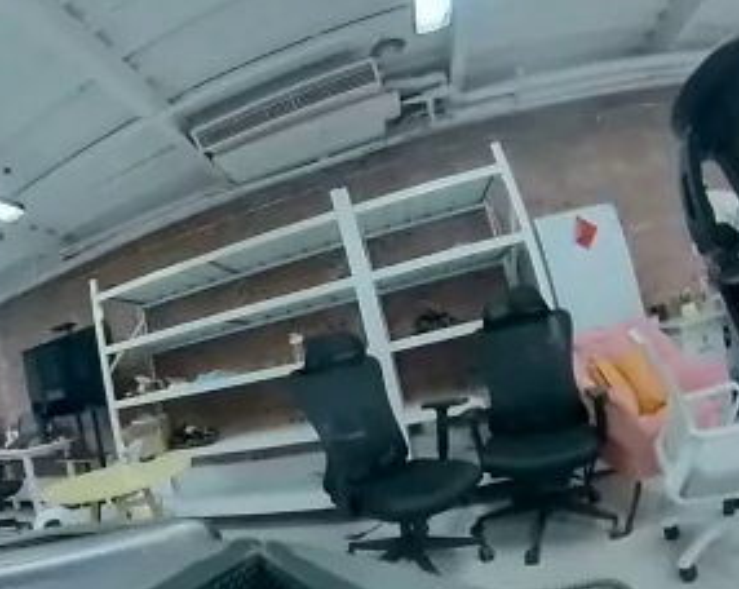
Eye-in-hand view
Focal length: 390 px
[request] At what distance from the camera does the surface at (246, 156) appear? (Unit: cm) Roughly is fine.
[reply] 252 cm.
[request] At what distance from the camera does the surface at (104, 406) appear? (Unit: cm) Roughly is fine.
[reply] 243 cm.
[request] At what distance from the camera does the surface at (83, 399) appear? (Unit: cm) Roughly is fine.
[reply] 244 cm.
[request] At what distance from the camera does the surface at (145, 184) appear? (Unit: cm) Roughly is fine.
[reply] 274 cm.
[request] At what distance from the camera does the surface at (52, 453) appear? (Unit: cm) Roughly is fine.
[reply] 249 cm.
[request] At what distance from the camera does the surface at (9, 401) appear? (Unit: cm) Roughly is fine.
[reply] 277 cm.
